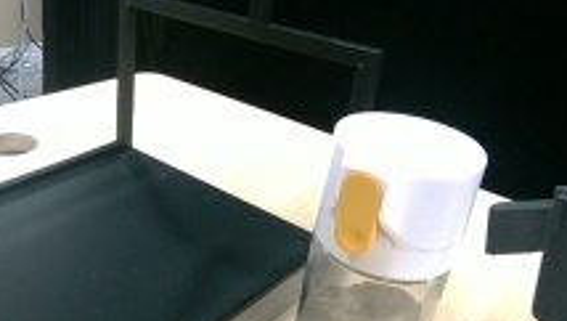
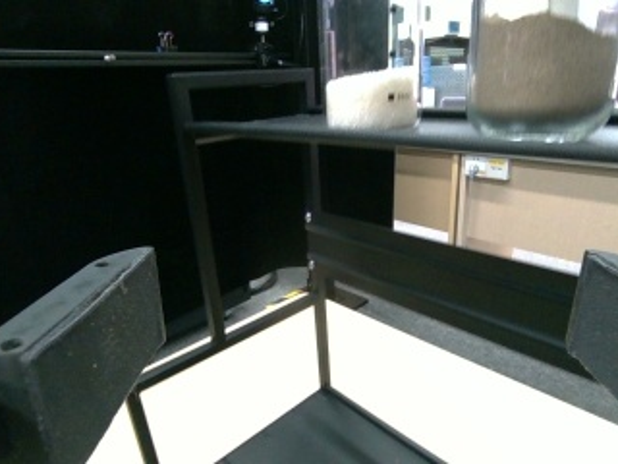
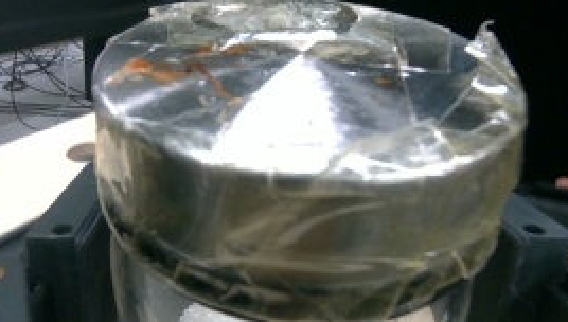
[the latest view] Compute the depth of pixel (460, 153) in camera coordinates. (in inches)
2.2 inches
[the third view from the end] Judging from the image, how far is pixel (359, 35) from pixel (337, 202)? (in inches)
39.6 inches
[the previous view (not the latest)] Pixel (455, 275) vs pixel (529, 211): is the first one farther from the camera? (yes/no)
no
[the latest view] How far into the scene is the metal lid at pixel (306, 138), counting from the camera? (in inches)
2.1 inches
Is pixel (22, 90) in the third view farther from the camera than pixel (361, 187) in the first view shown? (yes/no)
yes
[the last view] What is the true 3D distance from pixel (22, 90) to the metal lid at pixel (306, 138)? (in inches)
94.4 inches
